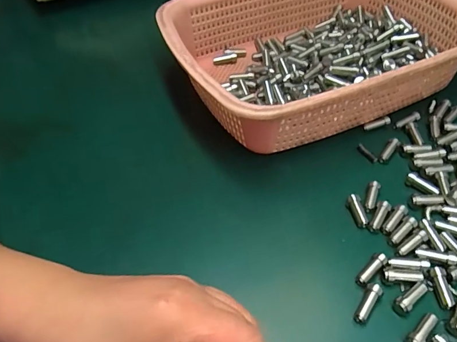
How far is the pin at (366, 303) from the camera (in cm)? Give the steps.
Endpoints: (379, 283), (356, 323)
Physical span ≈ 3.0 cm
Span in pixels = sqrt((379 - 356)^2 + (323 - 283)^2) = 46 px
Focal length ≈ 400 px
Depth = focal length * physical span / span in pixels = 400 * 3.0 / 46 = 26.1 cm
